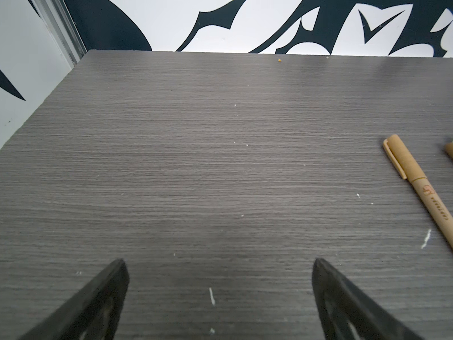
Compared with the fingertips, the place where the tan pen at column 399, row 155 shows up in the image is higher.
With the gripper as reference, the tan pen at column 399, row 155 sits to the right.
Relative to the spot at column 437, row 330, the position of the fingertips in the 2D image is higher.
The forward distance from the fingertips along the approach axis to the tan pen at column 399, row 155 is 12 cm.
